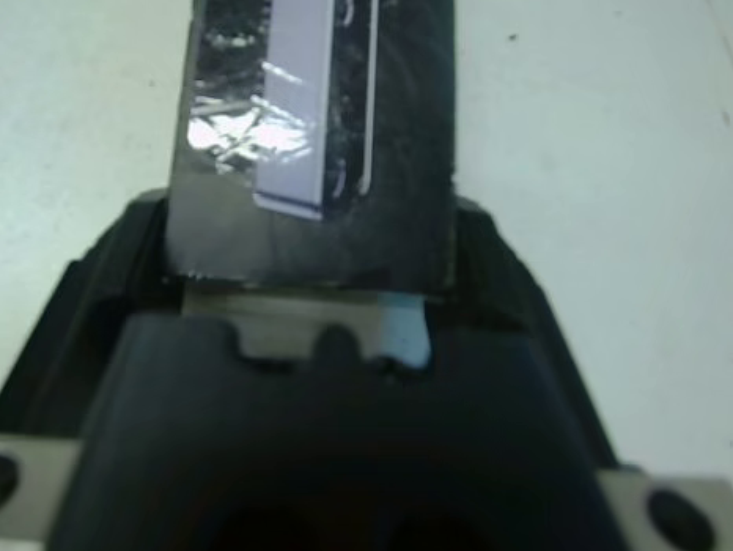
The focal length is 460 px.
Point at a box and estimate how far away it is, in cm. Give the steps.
Pixel: (312, 178)
Endpoints: (185, 66), (454, 77)
Span in the image = sqrt((454 - 185)^2 + (77 - 66)^2) = 269 px
Actual span ≈ 5.6 cm
Distance from the camera = focal length * actual span / span in the image = 460 * 5.6 / 269 = 9.6 cm
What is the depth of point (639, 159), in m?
0.160
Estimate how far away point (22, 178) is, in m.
0.115
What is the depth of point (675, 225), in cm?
15.3
